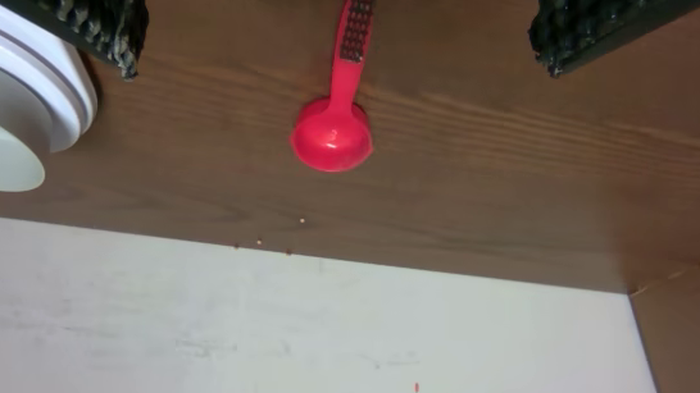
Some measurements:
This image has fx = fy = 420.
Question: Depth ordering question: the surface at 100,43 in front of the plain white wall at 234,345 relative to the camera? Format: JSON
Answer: {"value": true}

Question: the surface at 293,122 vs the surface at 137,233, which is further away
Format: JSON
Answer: {"value": "surface at 137,233"}

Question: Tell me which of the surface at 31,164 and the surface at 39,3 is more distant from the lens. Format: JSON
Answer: {"value": "surface at 31,164"}

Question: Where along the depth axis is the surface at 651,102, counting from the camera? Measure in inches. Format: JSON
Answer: {"value_in": 12.5}

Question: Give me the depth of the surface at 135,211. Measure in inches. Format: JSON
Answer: {"value_in": 20.7}

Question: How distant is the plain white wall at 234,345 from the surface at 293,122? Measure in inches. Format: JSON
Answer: {"value_in": 12.8}

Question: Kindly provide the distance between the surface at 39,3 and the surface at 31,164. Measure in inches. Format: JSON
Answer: {"value_in": 12.6}

